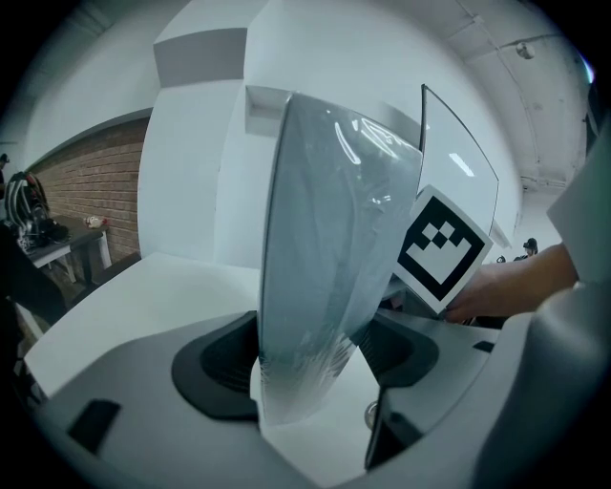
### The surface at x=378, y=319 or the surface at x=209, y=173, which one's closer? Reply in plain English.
The closer one is the surface at x=378, y=319.

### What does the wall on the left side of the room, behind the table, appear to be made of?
The wall appears to be made of brick.

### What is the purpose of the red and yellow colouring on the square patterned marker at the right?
The marker is black and white, not red and yellow.

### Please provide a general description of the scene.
A wide-angle view from a gripper shows a translucent, glossy item held upright between two dark-padded jaws above a white surface. A square black-and-white marker and a person's arm are visible to the right. The surrounding room has pale walls, a white ceiling, and a table with equipment on the left.

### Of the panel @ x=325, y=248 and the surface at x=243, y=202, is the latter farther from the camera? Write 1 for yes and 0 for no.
1

